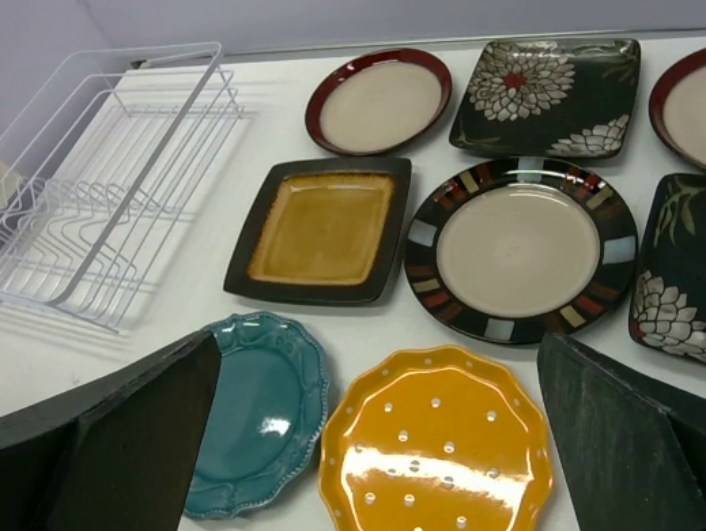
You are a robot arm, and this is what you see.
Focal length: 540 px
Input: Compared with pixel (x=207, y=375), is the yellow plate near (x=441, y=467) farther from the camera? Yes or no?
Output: yes
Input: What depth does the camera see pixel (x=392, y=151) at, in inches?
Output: about 26.4 in
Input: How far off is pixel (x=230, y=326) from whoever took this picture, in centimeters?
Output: about 58.0 cm
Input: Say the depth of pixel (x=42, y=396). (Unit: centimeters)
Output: about 64.1 cm
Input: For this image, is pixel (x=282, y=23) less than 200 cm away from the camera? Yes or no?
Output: yes
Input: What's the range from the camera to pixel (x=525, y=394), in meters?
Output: about 0.446 m
